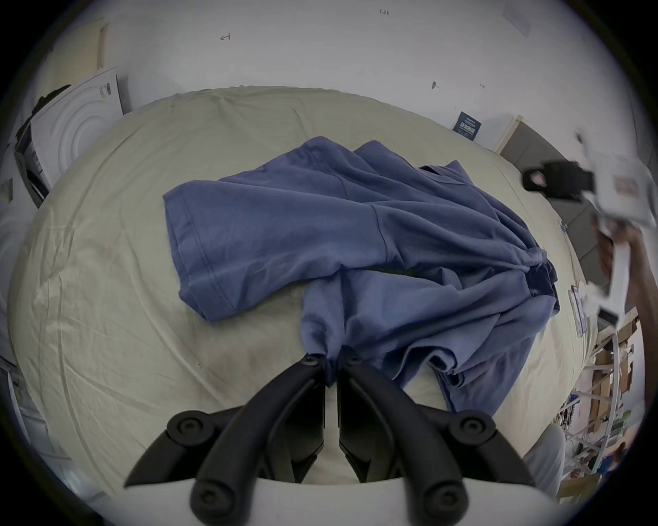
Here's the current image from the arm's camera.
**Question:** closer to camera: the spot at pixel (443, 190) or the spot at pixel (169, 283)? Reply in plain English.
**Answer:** The spot at pixel (169, 283), it seems.

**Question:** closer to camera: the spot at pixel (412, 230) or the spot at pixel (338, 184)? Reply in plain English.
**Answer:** The spot at pixel (412, 230), it seems.

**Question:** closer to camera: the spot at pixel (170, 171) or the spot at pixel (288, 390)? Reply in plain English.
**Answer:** The spot at pixel (288, 390), it seems.

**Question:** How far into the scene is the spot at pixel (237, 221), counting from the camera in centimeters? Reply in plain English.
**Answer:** I'd say 14.0 cm.

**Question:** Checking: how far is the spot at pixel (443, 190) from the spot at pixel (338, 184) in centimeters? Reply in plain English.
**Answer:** Best guess: 12.9 cm.

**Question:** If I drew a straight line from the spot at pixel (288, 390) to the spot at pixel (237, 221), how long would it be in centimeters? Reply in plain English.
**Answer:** I'd say 12.5 cm.

